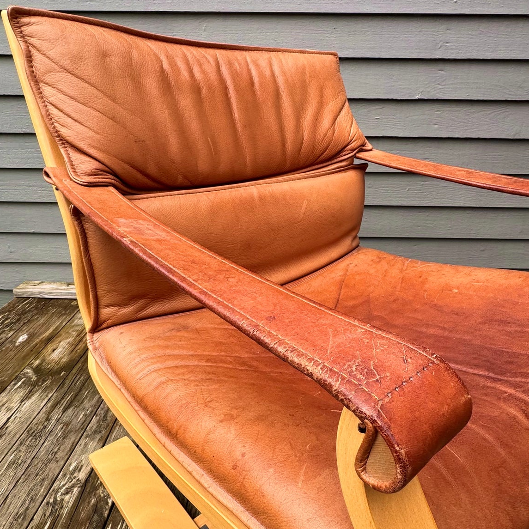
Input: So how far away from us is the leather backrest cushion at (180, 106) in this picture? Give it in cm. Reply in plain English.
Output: Depth: 82.2 cm.
